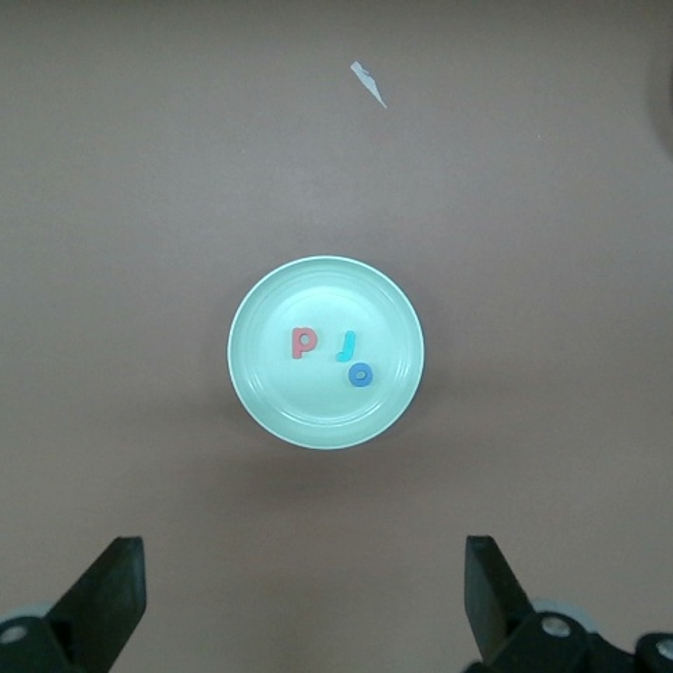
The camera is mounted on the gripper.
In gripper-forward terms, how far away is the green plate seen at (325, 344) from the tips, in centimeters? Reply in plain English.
In the pointing direction, the distance still to close between the jaws and the green plate seen at (325, 344) is 40.4 cm.
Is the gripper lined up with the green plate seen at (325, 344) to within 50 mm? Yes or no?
Yes.
